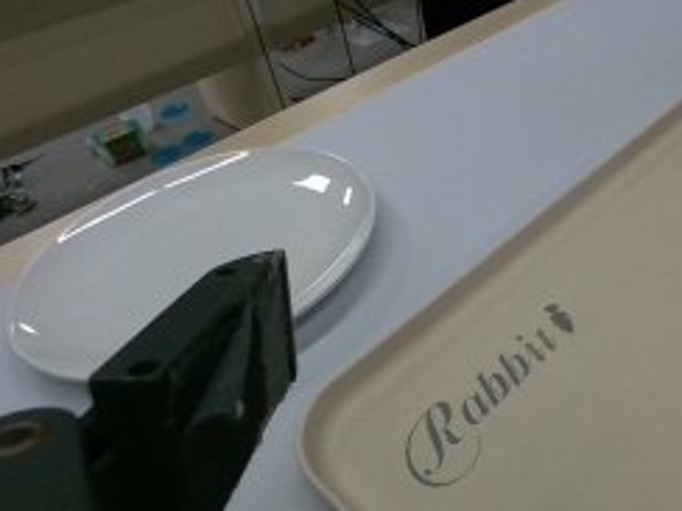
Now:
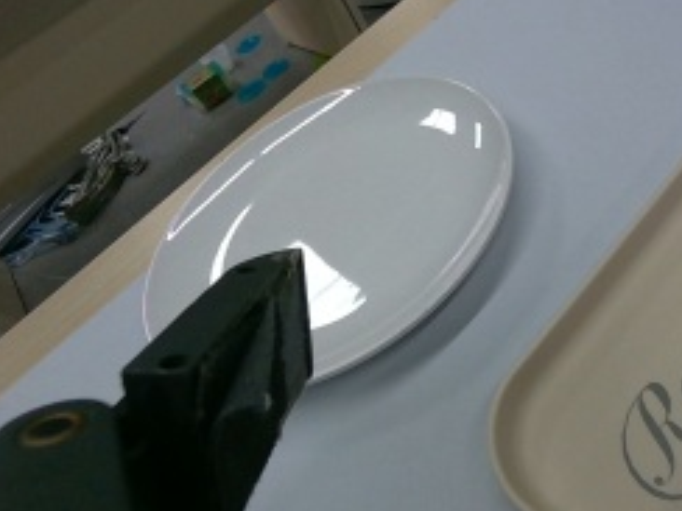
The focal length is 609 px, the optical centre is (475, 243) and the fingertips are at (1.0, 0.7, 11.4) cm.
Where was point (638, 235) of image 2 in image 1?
[455, 291]
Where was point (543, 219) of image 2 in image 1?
[388, 269]
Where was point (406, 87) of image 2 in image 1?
[294, 156]
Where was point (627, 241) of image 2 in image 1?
[445, 293]
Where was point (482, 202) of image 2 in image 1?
[339, 249]
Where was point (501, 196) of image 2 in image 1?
[359, 246]
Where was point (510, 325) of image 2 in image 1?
[340, 350]
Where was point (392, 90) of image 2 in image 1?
[282, 157]
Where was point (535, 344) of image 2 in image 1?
[353, 362]
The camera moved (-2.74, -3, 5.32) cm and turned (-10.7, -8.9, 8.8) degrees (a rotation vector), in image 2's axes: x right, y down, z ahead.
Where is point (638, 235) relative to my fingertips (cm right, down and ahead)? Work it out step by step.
In image 1: (455, 291)
Lens distortion: small
Without the rotation = (455, 291) rotated by (10.7, 8.9, -8.8) degrees = (549, 172)
Disparity in x = 549 - 638 = -89 px
Pixels from centre = 549 - 475 = 74 px
Depth = (focal length * move right - pixels from centre * move ahead) / disparity = (609 * (-2.74) - 74 * 5.32) / (-89) = (-1668.66 - 393.68) / (-89) = -2062.34 / (-89) = 23.2 cm
Right of the camera = (x - centre x) * depth / focal length = (638 - 475) * 23.2 / 609 = 6.2 cm
Down from the camera = (y - centre y) * depth / focal length = (235 - 243) * 23.2 / 609 = -0.3 cm
From the fingertips = (right, down, depth) - fingertips = (6.2, -0.3, 23.2) - (1.0, 0.7, 11.4) = (5.2, -1.0, 11.8) cm
Would the fingertips close on that exact spot? no
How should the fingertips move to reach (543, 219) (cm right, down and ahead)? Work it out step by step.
In image 1: (388, 269)
Lens distortion: small
Without the rotation = (388, 269) rotated by (10.7, 8.9, -8.8) degrees = (479, 161)
Disparity in x = 479 - 543 = -64 px
Pixels from centre = 479 - 475 = 4 px
Depth = (focal length * move right - pixels from centre * move ahead) / disparity = (609 * (-2.74) - 4 * 5.32) / (-64) = (-1668.66 - 21.28) / (-64) = -1689.94 / (-64) = 26.4 cm
Right of the camera = (x - centre x) * depth / focal length = (543 - 475) * 26.4 / 609 = 2.9 cm
Down from the camera = (y - centre y) * depth / focal length = (219 - 243) * 26.4 / 609 = -1.0 cm
From the fingertips = (right, down, depth) - fingertips = (2.9, -1.0, 26.4) - (1.0, 0.7, 11.4) = (1.9, -1.7, 15.0) cm
Would the fingertips close on that exact spot? no
